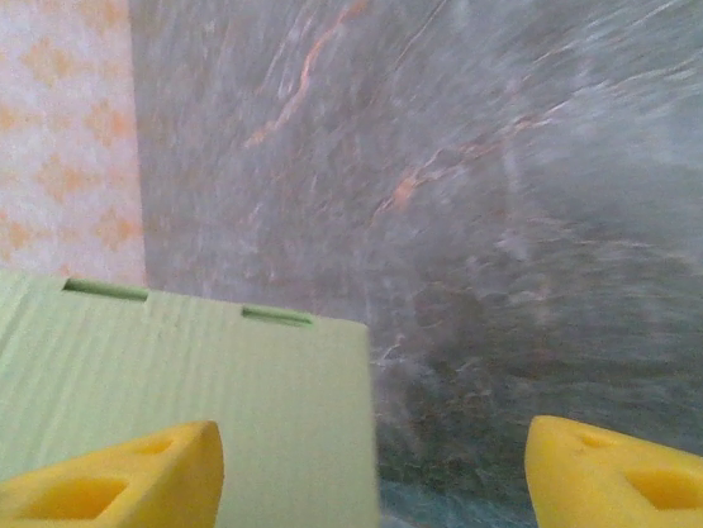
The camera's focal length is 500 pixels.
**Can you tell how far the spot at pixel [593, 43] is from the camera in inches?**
5.9 inches

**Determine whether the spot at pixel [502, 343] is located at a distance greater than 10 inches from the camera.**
No

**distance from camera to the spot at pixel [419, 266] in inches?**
9.0 inches

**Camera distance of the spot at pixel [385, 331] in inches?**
10.1 inches

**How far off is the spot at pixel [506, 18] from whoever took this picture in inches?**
6.9 inches

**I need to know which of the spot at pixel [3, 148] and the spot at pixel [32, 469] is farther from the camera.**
The spot at pixel [3, 148]

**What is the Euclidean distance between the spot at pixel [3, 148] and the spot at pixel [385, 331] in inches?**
23.0 inches

